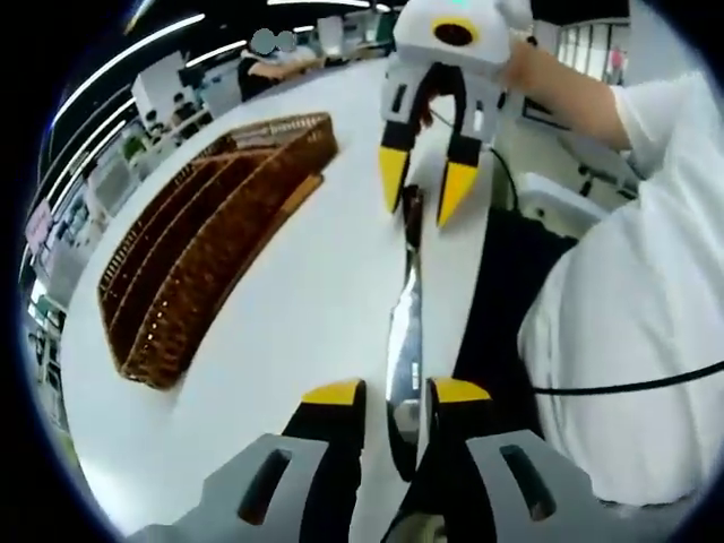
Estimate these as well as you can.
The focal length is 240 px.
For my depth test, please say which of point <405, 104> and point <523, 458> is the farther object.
point <405, 104>
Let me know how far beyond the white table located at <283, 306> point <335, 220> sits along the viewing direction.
41 millimeters
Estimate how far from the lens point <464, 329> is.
137 millimeters
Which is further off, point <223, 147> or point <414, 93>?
point <223, 147>
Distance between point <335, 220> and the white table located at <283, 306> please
86 millimeters
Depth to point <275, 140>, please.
296 millimeters
